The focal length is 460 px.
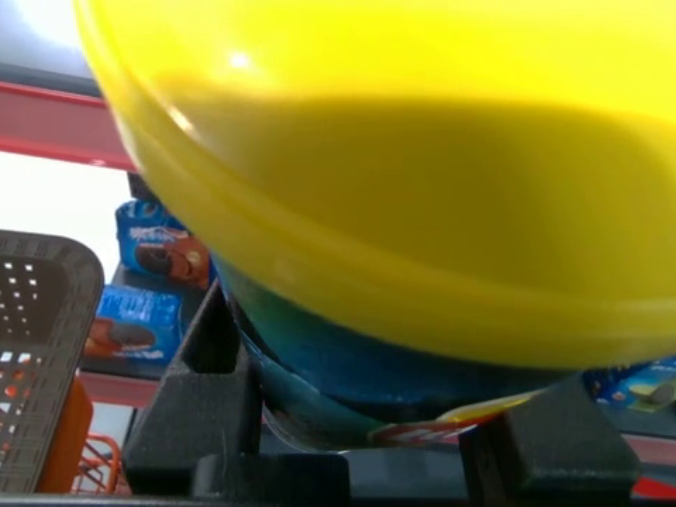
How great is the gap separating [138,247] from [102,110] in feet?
1.178

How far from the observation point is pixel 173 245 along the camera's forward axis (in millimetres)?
575

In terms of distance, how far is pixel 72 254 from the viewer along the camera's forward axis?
0.252 metres

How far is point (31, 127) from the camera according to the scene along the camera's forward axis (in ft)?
0.816

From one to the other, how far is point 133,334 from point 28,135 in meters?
0.298

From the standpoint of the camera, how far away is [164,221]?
1.883 ft

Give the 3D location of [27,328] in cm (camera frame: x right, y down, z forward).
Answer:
(-18.5, 4.5, 26.4)

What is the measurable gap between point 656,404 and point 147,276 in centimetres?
76.4

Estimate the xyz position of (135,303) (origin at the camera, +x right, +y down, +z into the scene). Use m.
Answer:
(-0.221, 0.055, 0.496)

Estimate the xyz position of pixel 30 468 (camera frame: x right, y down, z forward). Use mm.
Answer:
(-137, 96, 196)

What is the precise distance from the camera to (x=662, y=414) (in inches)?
28.38

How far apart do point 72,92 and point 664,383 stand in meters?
0.790

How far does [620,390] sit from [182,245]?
2.126 feet

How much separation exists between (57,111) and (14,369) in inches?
6.41

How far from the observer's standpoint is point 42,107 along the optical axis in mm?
245

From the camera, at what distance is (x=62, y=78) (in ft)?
0.815

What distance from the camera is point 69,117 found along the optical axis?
24.9cm

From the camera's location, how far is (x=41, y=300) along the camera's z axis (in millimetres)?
254
